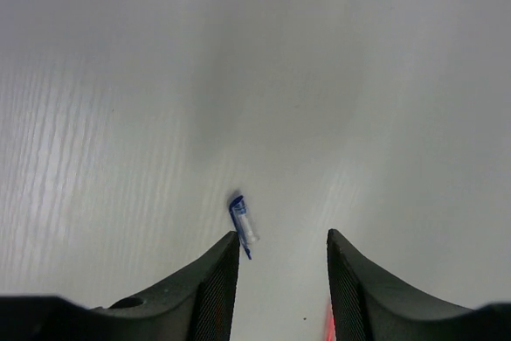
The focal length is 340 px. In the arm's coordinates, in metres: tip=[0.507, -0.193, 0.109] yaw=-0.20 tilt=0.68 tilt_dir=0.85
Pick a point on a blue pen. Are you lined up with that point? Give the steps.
Blue pen: at (239, 213)
Spot straight below the gripper: (230, 183)
Error right in the picture ≈ 0.005 m
Error up in the picture ≈ -0.023 m
Picture right, in the arm's axes = (cos(yaw), sin(yaw)) = (cos(-0.20), sin(-0.20)) = (0.980, -0.199)
Picture up, in the arm's axes = (-sin(yaw), cos(yaw)) = (0.199, 0.980)
Move = error right × picture right + error up × picture up = 0.005 × (0.980, -0.199) + (-0.023) × (0.199, 0.980) = (0.000, -0.024) m
Goal = tip + move = (0.507, -0.193) + (0.000, -0.024) = (0.507, -0.217) m
Distance to move = √(0.000² + (-0.024)²) = 0.024 m
Lined up (within 0.02 m)? 0.024 ≥ 0.02, so no
